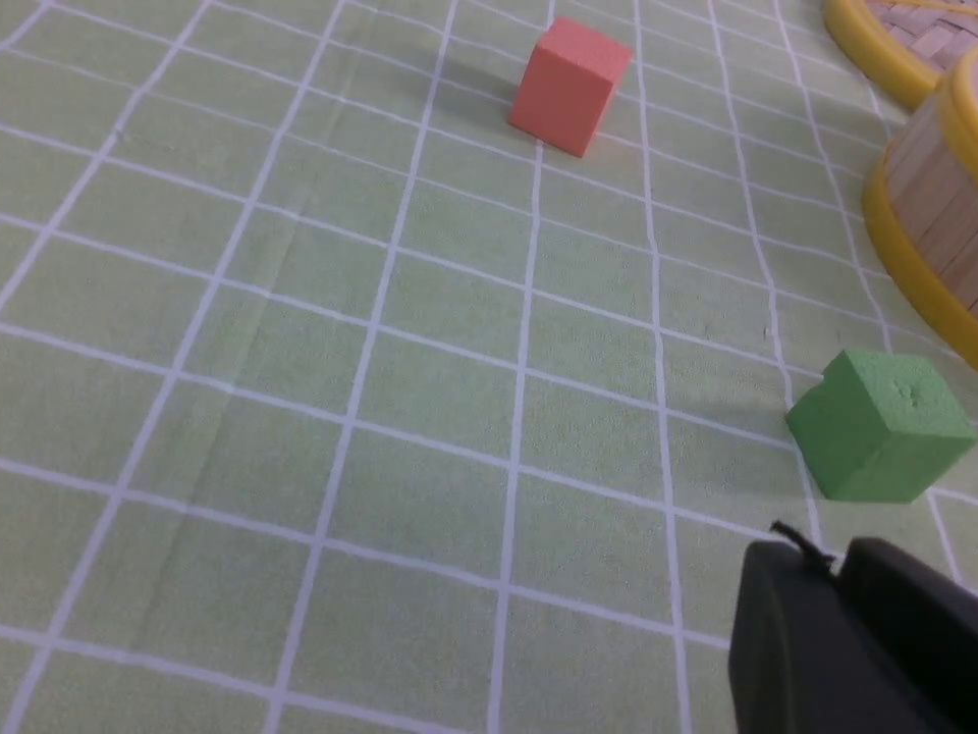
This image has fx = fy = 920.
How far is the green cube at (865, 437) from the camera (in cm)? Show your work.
True span ≈ 5.2 cm
Edges: (816, 483), (937, 372)
Span in pixels = √((937 - 816)² + (483 - 372)²) = 164 px
Depth = focal length × true span / span in pixels = 920 × 5.2 / 164 = 29.2 cm
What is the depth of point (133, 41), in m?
0.340
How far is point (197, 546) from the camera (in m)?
0.213
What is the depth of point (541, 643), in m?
0.223
